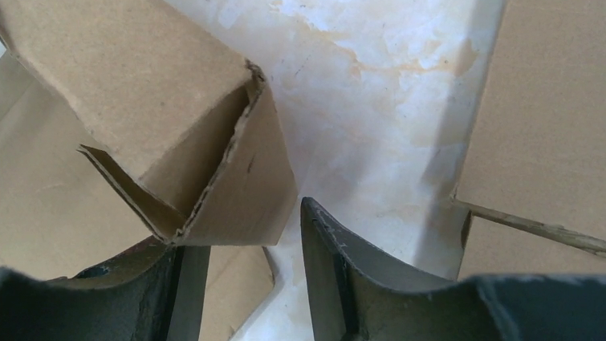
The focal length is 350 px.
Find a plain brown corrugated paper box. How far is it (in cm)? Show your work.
Position in the image: (164, 94)
Edge pixels: (82, 122), (199, 27)
Span in pixels = √((199 − 82)² + (122 − 27)²) = 151 px
True span ≈ 3.2 cm
Depth = focal length × true span ÷ span in pixels = 350 × 3.2 ÷ 151 = 7.4 cm
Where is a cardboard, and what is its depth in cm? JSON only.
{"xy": [534, 170], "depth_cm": 13.4}
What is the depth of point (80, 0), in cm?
8.2
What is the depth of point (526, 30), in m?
0.144
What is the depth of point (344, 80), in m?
0.193
